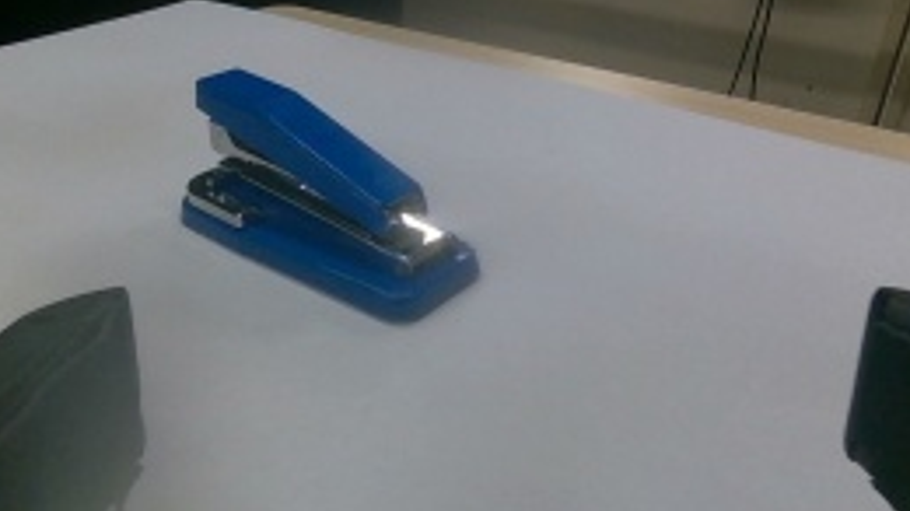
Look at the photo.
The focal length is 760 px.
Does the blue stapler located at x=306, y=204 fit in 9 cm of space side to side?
Yes.
